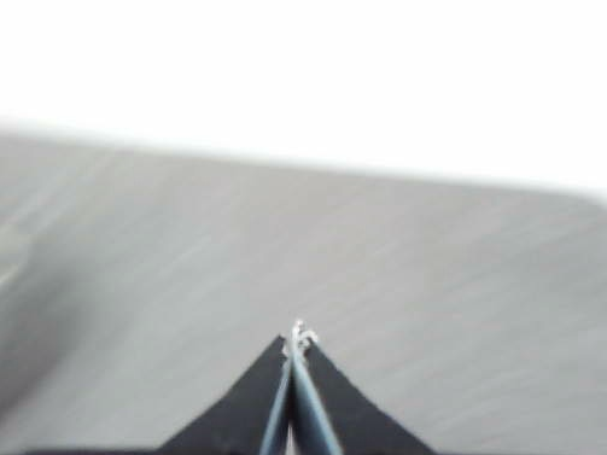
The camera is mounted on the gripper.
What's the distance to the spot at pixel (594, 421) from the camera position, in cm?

42.9 cm.

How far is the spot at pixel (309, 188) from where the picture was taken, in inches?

28.0 in.

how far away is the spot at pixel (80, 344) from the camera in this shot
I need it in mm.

440 mm.

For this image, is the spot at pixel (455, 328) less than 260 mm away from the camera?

No.

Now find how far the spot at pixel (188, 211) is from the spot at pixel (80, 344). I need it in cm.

22.7 cm.

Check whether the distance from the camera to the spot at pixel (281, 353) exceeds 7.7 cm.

Yes.

